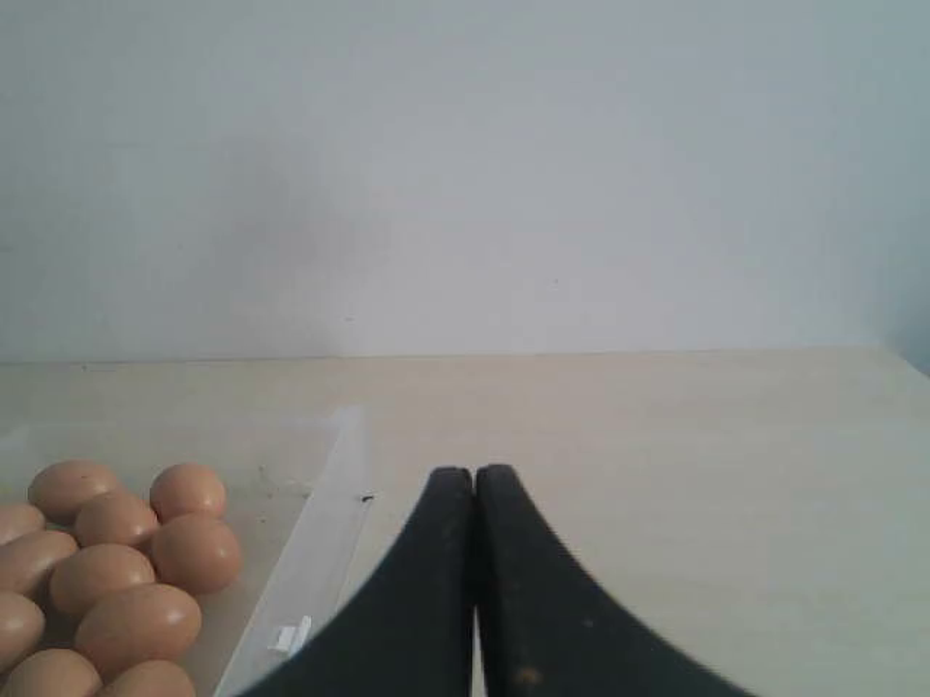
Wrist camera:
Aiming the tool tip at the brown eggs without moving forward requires one hundred eighty millimetres to the left and one hundred eighty-nine millimetres down.
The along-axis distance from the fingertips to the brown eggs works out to two hundred seventeen millimetres.
